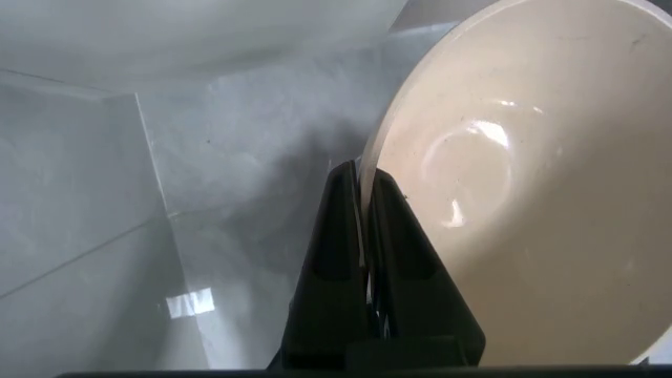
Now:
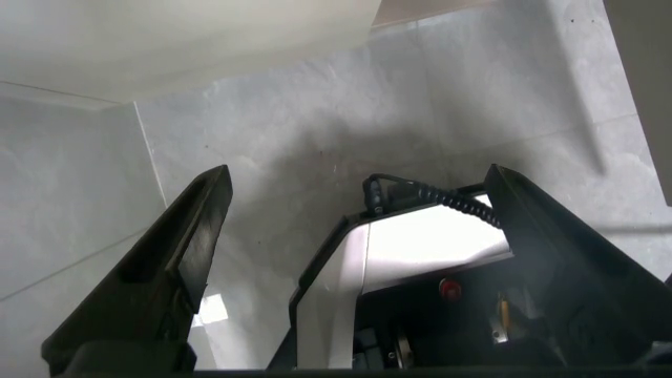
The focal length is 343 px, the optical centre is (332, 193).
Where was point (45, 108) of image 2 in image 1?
[45, 98]
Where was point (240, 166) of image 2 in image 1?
[244, 163]
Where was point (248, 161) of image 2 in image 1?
[251, 158]
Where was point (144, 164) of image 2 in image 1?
[143, 157]
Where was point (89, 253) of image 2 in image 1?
[86, 250]
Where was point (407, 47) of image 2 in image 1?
[418, 51]
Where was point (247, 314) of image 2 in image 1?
[242, 313]
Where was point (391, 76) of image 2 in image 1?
[400, 79]
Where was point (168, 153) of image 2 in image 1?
[168, 147]
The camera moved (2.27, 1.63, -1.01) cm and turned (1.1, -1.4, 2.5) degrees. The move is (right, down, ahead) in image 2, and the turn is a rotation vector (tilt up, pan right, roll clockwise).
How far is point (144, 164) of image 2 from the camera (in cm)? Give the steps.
In image 1: (143, 157)
Lens distortion: small
Without the rotation = (143, 157) rotated by (-1.1, 1.4, -2.5) degrees = (153, 172)
Parallax in x = 153 - 144 = 9 px, too small to triangulate
Depth ~ 67.0 cm
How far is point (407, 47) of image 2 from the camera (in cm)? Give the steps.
In image 1: (418, 51)
Lens distortion: small
Without the rotation = (418, 51) rotated by (-1.1, 1.4, -2.5) degrees = (420, 54)
Parallax in x = 420 - 407 = 13 px
Pixels from centre = 420 - 332 = 88 px
Depth = (focal length * move right - pixels from centre * move ahead) / parallax = (343 * 2.27 - 88 * (-1.01)) / 13 = (778.61 - (-88.88)) / 13 = 867.49 / 13 = 66.7 cm
